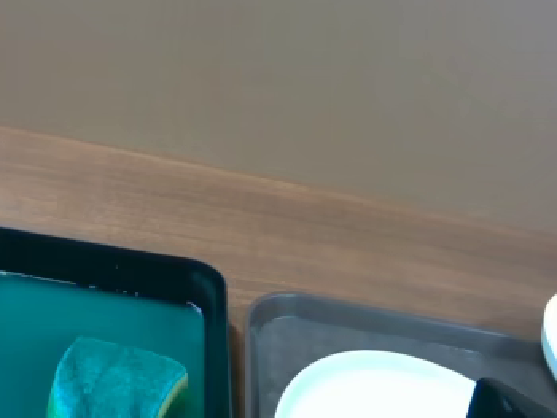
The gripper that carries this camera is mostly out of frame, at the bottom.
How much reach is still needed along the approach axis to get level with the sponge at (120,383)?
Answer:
5.2 in
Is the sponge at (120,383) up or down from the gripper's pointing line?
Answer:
Down
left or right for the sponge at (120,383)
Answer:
Left
